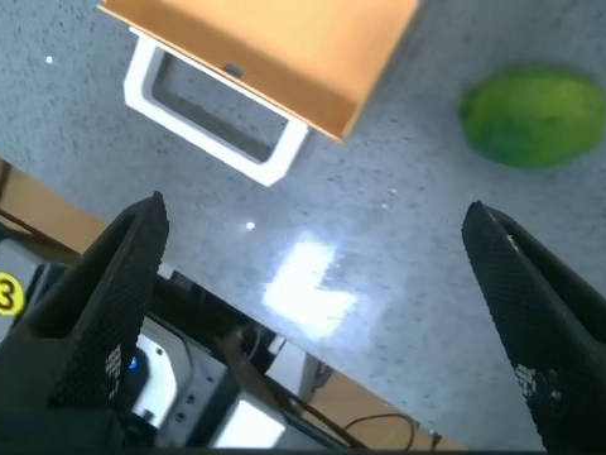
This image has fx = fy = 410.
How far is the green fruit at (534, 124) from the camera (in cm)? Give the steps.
Actual size ~ 6.1 cm
Opposite edges: (534, 65), (534, 168)
Apparent size = 168 - 65 = 103 px
Distance from the camera = focal length * actual size / apparent size = 410 * 6.1 / 103 = 24.3 cm
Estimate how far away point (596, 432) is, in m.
0.068
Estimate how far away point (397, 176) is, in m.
0.316
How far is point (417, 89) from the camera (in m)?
0.301
